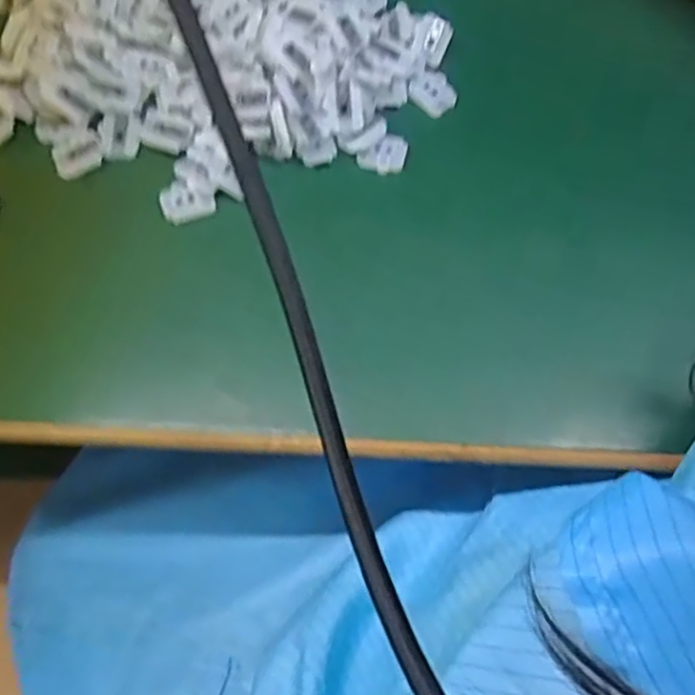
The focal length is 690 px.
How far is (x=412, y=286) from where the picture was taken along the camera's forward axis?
537 millimetres

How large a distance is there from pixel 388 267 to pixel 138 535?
25.7 centimetres

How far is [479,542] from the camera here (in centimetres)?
29.7

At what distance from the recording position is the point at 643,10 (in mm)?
351

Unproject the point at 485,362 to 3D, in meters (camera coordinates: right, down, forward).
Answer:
(0.115, 0.013, 0.561)

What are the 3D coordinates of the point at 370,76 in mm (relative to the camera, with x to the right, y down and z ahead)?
(11, -122, 319)

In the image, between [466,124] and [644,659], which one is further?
[466,124]

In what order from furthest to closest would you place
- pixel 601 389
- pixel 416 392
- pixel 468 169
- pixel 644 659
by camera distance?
pixel 416 392 → pixel 601 389 → pixel 468 169 → pixel 644 659

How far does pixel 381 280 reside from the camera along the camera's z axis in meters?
0.538

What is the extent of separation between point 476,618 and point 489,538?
39mm

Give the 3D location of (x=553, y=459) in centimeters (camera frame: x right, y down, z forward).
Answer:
(8.3, 4.5, 26.9)

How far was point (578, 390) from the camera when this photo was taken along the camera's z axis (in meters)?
0.538

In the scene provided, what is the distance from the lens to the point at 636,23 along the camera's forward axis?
0.352 metres

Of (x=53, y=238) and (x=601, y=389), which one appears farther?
(x=53, y=238)

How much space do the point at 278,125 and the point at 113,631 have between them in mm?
278

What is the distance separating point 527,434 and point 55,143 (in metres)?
0.409

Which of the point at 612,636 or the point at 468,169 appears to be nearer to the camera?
the point at 612,636

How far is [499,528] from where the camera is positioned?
11.53 inches

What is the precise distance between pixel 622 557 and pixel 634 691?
0.030 metres

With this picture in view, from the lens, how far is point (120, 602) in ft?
1.283

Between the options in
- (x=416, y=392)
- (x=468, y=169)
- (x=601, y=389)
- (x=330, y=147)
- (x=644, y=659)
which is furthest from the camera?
(x=416, y=392)

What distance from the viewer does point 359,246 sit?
1.720 ft

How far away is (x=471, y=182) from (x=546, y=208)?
5.3cm
